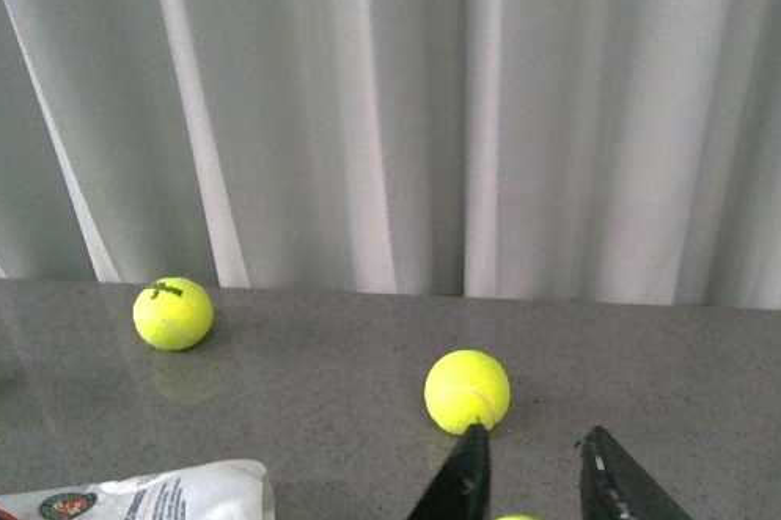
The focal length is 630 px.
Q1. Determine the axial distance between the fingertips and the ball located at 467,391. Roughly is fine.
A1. Approximately 0.30 m

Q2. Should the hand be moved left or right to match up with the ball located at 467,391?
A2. Left

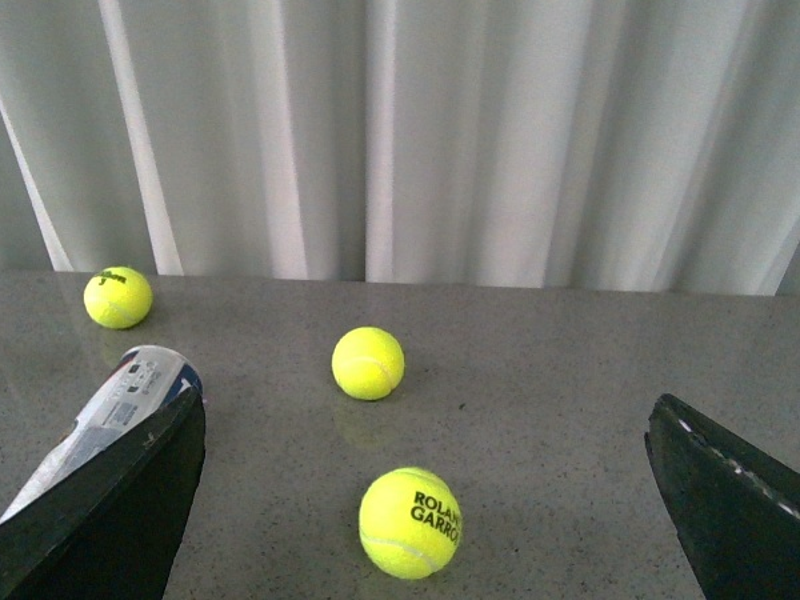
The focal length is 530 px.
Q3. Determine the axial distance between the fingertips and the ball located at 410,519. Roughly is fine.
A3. Approximately 0.13 m

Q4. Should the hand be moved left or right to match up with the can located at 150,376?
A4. Left

